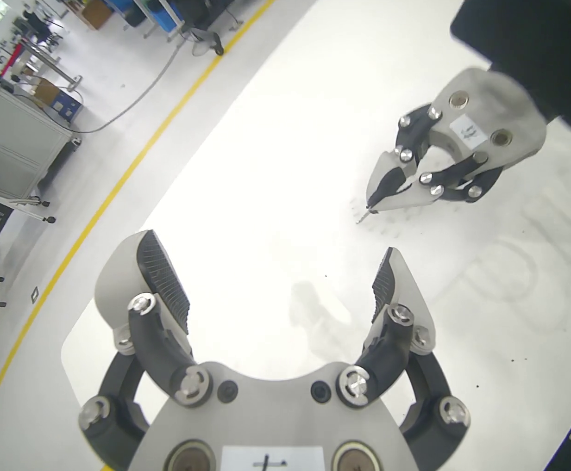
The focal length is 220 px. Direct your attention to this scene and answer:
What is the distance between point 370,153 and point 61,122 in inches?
127.39

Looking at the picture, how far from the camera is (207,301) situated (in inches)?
12.18

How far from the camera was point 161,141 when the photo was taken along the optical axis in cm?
157.5

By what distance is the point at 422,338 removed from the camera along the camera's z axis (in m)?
0.08

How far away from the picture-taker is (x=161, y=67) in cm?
192.2

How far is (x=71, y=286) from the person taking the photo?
144.1 cm

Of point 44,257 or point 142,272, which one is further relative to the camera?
point 44,257

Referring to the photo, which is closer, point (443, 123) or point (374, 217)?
point (443, 123)

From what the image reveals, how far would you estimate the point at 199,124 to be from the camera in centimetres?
148.8

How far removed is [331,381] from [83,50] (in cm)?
504.9

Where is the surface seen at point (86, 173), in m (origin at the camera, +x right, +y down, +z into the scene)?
(-1.743, -0.543, 1.812)

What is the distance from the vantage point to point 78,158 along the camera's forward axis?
1.95 m

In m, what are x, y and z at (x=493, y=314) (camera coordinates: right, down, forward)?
(0.207, 0.079, 0.210)

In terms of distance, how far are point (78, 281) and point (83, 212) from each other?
58.1cm

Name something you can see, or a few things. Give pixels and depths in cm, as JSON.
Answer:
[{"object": "key", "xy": [362, 218], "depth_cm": 27.2}]

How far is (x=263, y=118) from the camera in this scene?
37.3cm

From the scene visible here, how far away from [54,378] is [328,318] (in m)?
2.02

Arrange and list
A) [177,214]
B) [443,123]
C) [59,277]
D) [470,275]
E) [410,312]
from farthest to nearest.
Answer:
[59,277]
[177,214]
[470,275]
[443,123]
[410,312]
